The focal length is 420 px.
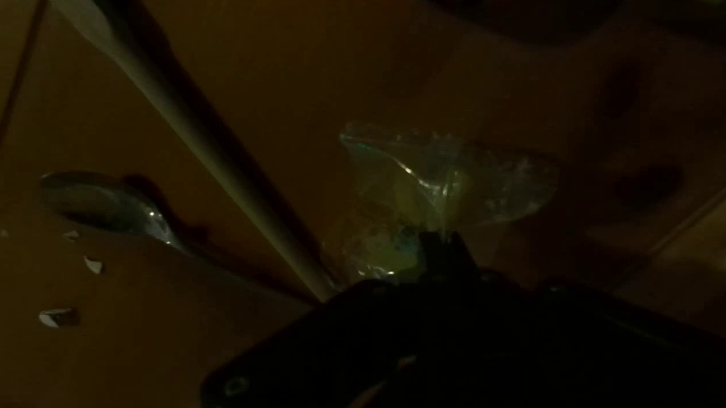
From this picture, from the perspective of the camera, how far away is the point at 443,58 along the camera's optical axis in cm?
18.7

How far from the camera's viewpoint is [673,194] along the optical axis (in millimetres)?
208

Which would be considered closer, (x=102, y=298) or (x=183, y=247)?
(x=183, y=247)

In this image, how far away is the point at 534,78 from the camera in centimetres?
18.8

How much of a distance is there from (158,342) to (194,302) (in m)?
0.044

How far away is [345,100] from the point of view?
19.7 cm

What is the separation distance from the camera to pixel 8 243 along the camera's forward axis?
0.240 metres

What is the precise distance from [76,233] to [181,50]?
0.123m

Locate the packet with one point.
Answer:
(490, 187)

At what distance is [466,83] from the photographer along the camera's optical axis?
191 mm

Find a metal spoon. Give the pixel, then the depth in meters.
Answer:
(99, 204), 0.208 meters

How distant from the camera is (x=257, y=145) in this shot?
209 millimetres

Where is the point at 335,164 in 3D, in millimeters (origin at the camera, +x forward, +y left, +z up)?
(211, 13, 20)

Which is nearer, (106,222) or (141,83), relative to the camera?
(141,83)

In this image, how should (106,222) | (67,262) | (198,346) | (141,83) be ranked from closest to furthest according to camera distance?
1. (141,83)
2. (106,222)
3. (67,262)
4. (198,346)

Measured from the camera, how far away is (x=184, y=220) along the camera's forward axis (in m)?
0.229

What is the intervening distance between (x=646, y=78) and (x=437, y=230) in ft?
0.387

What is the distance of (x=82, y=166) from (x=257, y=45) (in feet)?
0.372

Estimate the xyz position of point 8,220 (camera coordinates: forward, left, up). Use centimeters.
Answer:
(23.3, 19.4, -0.9)
